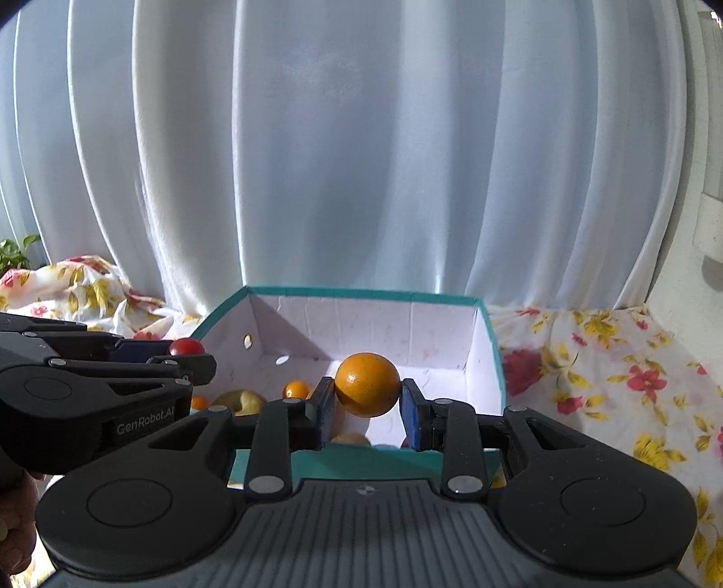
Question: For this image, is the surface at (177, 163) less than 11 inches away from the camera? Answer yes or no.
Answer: No

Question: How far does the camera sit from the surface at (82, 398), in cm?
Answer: It's roughly 7.1 centimeters from the lens.

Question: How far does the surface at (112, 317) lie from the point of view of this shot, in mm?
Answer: I'd say 467 millimeters.

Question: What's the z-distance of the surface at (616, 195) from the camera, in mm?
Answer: Somewhere near 392 millimeters.

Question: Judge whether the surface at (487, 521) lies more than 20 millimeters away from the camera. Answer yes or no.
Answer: Yes

